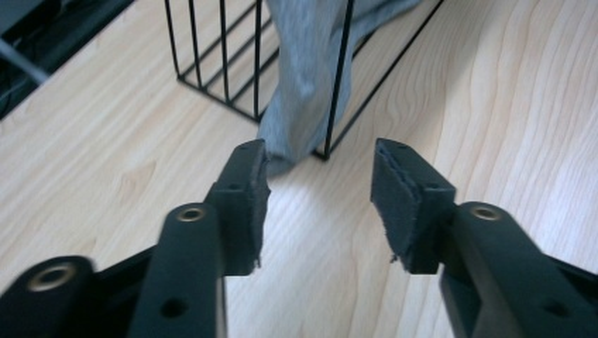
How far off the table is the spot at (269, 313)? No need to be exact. 0 centimetres
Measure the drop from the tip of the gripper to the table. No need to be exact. 8 centimetres
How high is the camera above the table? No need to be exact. 18 centimetres
